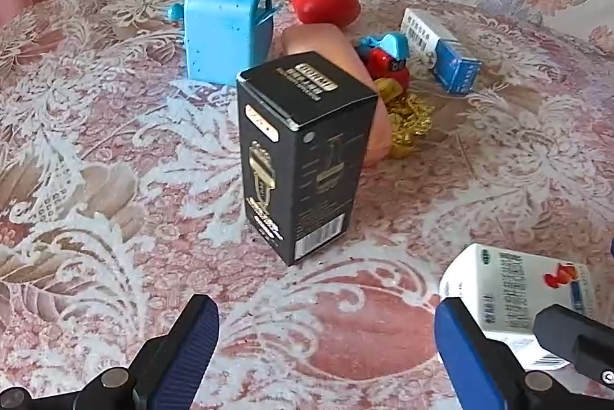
<question>With the origin at the blue sharpener near x=223, y=30 and x increasing to the right in the image, is the red ball near x=324, y=1's x coordinate positive or negative?</question>
<answer>positive</answer>
<question>From the camera's view, to catch the red ball near x=324, y=1 before it topples sideways into the blue sharpener near x=223, y=30, put the support on its left or right side?</question>
<answer>left</answer>
